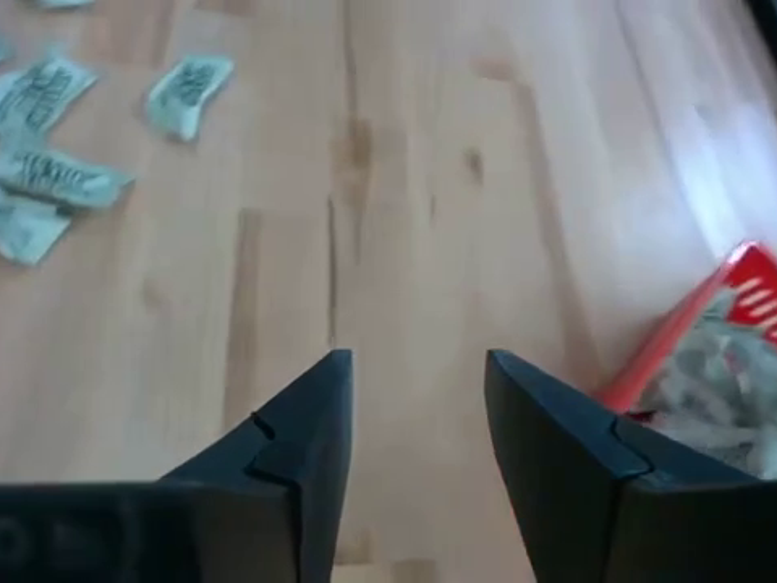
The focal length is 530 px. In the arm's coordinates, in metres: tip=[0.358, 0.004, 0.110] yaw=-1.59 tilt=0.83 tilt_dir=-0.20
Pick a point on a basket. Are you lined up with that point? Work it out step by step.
Basket: at (756, 373)
Where the gripper would land, going straight down: (349, 461)
Error right in the picture ≈ 0.180 m
Error up in the picture ≈ 0.039 m
Picture right, in the arm's axes = (cos(yaw), sin(yaw)) = (cos(-1.59), sin(-1.59)) = (-0.019, -1.000)
Picture up, in the arm's axes = (-sin(yaw), cos(yaw)) = (1.000, -0.019)
Move = error right · picture right + error up · picture up = 0.180 · (-0.019, -1.000) + 0.039 · (1.000, -0.019) = (0.036, -0.181) m
New position = tip + move = (0.358, 0.004) + (0.036, -0.181) = (0.394, -0.177) m
Length of the move = √(0.036² + (-0.181)²) = 0.185 m
Lined up (within 0.02 m)? 0.185 ≥ 0.02, so no
